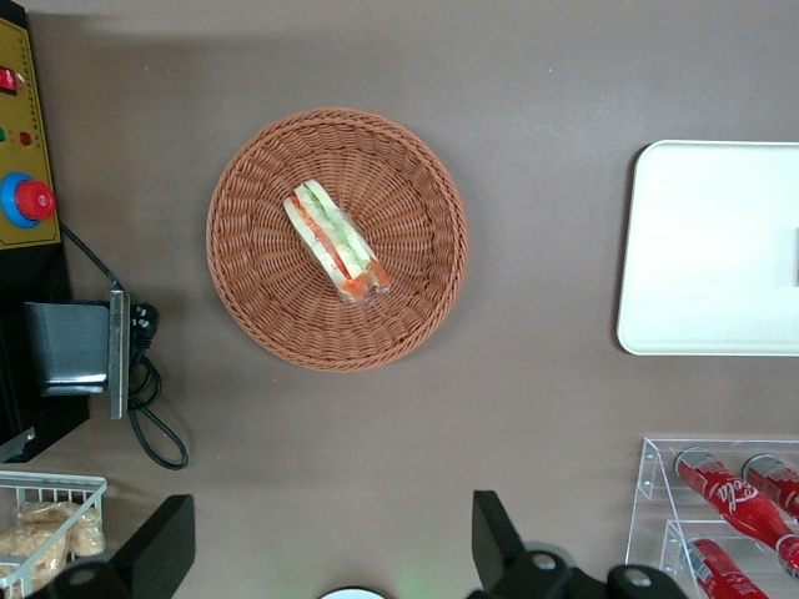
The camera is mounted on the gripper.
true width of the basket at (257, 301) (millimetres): 292
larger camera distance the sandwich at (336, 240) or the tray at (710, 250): tray
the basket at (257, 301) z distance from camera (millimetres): 582
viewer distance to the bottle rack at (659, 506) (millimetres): 677
